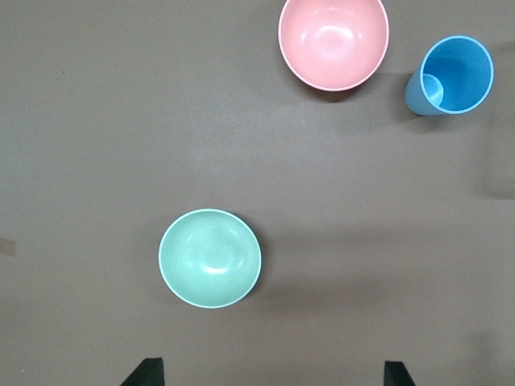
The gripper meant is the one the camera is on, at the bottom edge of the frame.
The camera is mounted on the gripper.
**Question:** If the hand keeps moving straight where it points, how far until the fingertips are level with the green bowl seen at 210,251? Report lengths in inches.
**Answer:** Looks like 14.8 inches.

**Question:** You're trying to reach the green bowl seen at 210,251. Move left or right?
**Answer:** Left.

